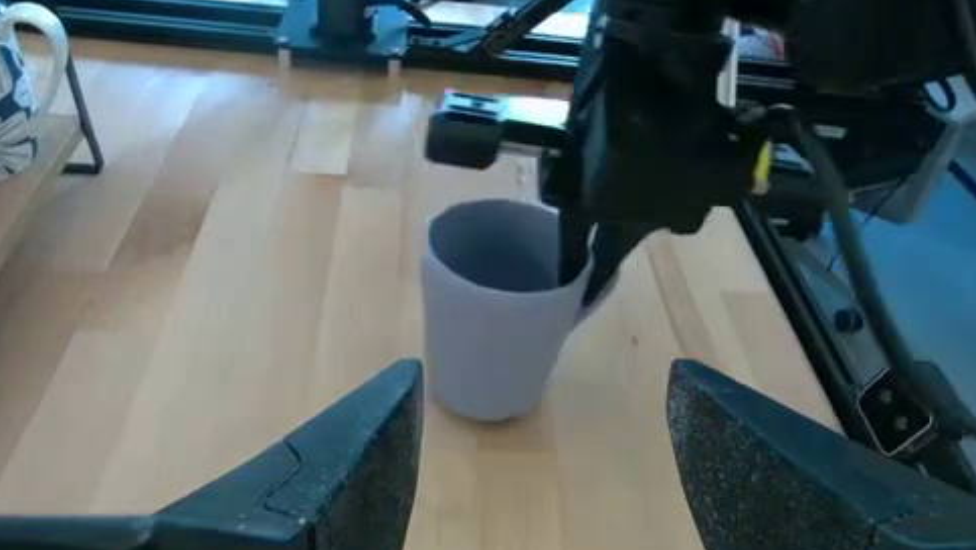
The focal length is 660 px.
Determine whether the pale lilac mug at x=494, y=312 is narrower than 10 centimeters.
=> yes
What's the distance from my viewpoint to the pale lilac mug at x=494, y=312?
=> Roughly 31 centimeters.
